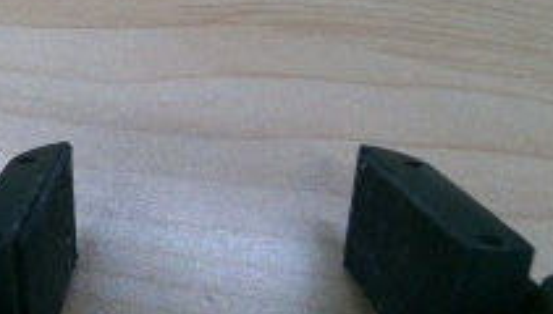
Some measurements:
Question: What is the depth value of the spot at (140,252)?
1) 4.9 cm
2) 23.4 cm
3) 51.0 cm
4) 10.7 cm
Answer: 4

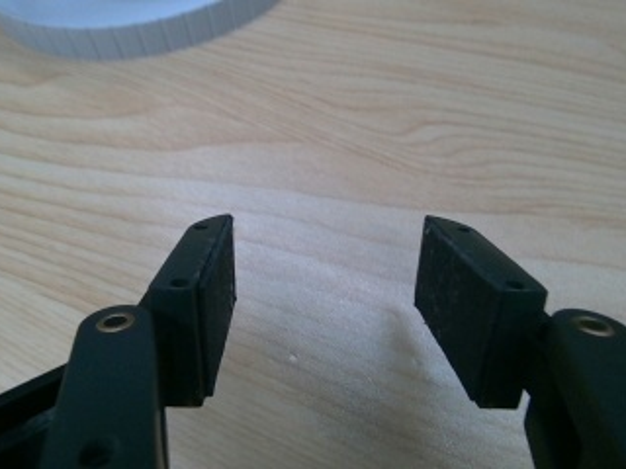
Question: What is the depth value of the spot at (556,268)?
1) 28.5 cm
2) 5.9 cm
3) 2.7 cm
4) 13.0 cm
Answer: 4

